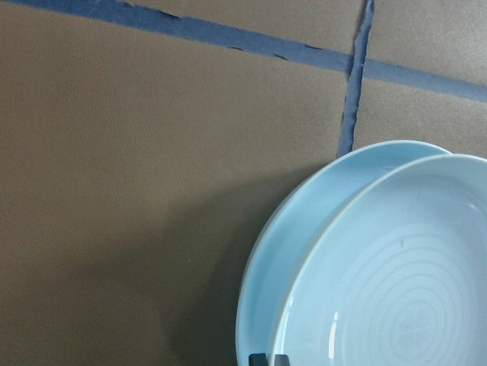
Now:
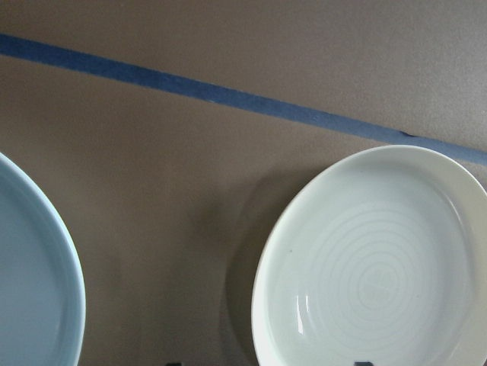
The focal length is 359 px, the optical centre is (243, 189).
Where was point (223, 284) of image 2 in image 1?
out of view
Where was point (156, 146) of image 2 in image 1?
out of view
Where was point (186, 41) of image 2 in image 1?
out of view
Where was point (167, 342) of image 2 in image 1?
out of view
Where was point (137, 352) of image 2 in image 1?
out of view
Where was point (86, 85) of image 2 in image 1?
out of view
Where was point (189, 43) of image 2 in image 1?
out of view
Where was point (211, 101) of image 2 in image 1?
out of view
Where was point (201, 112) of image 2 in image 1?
out of view
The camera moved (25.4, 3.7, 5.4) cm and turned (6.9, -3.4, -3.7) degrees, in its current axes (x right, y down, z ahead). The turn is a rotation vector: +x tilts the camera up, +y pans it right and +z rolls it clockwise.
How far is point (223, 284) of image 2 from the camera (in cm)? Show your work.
Same point in image 1: out of view, so can't triangulate
Depth by eye ≈ 19.9 cm
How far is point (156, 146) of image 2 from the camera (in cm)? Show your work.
Same point in image 1: out of view, so can't triangulate
Depth by eye ≈ 18.4 cm
